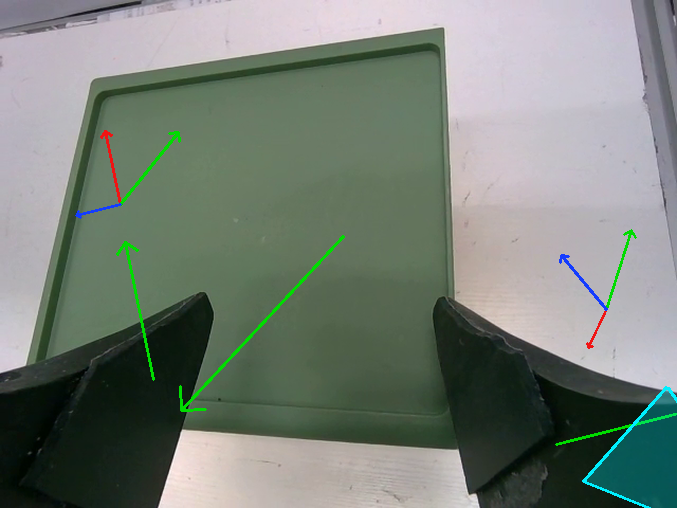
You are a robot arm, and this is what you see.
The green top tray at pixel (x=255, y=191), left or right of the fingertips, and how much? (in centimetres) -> 3.3 cm to the left
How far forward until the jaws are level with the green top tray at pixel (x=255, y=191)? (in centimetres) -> 6.6 cm
